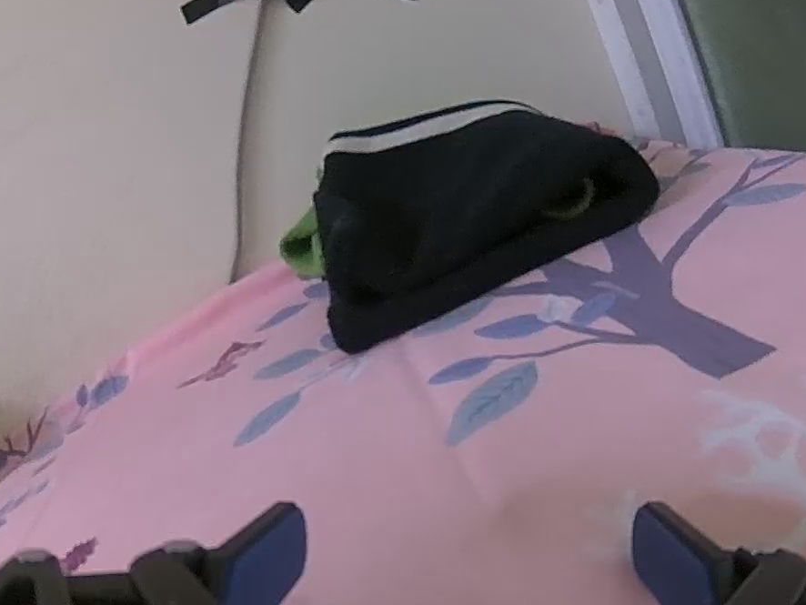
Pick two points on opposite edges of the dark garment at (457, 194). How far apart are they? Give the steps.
Actual size ≈ 15.6 cm
Endpoints: (323, 254), (597, 133)
Size in pixels = sqrt((597 - 323)^2 + (254 - 133)^2) = 300 px
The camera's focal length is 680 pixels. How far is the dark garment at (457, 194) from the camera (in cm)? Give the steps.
Distance = focal length * actual size / size in pixels = 680 * 15.6 / 300 = 35.4 cm
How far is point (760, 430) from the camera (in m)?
0.175
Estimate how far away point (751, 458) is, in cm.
16.7
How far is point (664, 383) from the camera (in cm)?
21.0
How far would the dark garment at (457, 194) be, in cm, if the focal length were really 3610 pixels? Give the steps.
Distance = focal length * actual size / size in pixels = 3610 * 15.6 / 300 = 187.7 cm
